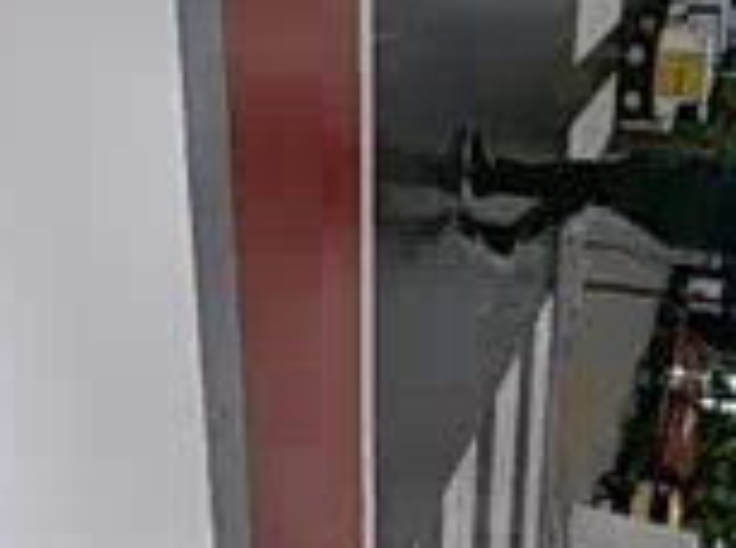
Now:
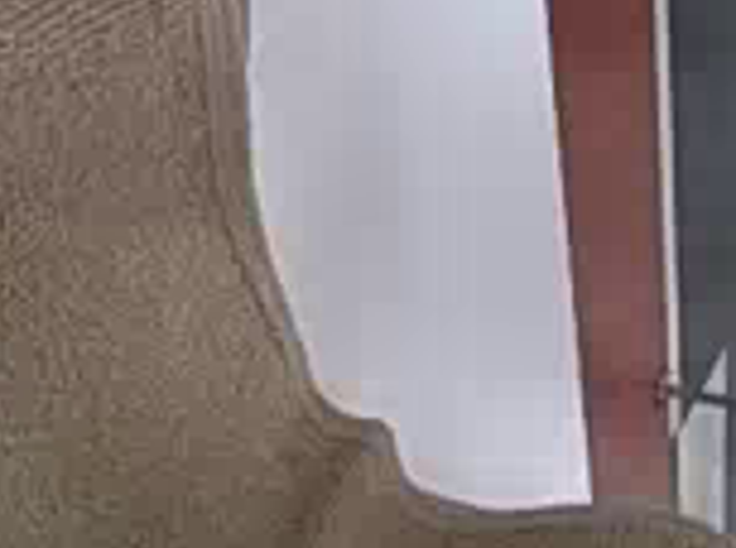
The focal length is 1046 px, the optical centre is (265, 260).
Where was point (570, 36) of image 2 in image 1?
[283, 251]
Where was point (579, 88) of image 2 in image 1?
[289, 298]
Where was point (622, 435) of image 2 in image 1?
out of view
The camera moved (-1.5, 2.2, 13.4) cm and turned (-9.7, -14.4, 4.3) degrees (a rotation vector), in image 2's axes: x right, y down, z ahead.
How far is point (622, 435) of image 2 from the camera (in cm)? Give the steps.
Same point in image 1: out of view, so can't triangulate
Estimated depth: about 294.9 cm
